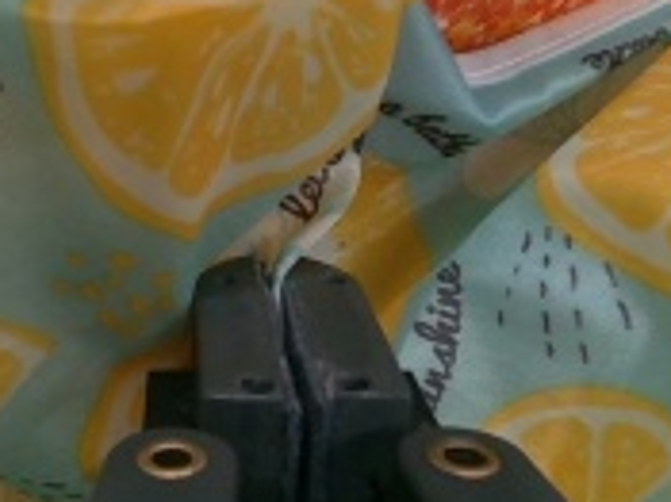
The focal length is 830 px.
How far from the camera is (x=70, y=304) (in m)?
0.092

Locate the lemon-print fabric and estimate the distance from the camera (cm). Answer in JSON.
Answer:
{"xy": [178, 51], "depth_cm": 8.1}

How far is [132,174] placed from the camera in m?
0.085

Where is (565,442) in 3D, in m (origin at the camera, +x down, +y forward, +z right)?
(0.028, 0.128, 0.033)

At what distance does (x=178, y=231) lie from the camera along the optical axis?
0.297 feet

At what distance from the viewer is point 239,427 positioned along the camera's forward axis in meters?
0.078

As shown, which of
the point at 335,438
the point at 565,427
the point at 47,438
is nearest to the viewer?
the point at 335,438

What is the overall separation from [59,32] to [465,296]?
0.083 meters

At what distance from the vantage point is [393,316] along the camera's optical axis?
0.459ft

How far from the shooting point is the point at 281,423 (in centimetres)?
7.8

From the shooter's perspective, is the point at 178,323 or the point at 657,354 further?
the point at 657,354

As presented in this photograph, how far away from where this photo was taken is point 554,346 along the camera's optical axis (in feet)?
0.440

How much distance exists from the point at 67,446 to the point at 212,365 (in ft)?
0.106

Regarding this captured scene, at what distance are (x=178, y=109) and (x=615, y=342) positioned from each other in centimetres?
8.0

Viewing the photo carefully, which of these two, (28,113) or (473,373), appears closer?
(28,113)

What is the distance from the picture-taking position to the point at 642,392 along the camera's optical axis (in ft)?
0.421

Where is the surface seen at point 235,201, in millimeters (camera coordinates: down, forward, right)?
(-6, 96, -12)

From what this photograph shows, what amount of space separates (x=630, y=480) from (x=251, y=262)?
0.207 feet
